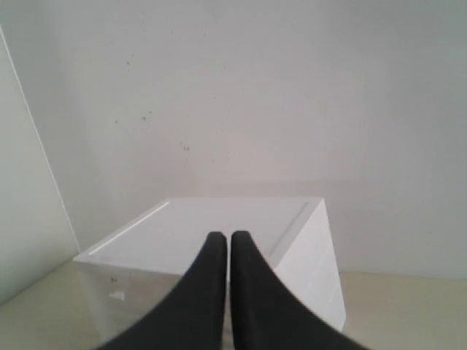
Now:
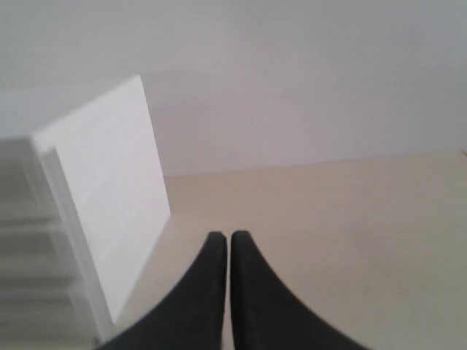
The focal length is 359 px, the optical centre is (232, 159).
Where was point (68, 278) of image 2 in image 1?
out of view
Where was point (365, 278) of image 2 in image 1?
out of view
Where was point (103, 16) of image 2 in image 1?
[290, 145]
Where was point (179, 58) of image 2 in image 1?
[351, 179]
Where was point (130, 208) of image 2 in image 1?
hidden
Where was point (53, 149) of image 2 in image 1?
hidden
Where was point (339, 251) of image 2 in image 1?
out of view
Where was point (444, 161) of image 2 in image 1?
out of view
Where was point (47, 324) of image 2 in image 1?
out of view
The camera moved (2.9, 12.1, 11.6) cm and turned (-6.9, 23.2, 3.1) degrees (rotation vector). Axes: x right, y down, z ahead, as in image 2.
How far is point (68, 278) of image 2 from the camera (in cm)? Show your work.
In image 1: out of view, so can't triangulate
Estimated depth ≈ 35.0 cm
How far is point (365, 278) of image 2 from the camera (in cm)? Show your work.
In image 1: out of view, so can't triangulate
Estimated depth ≈ 40.9 cm
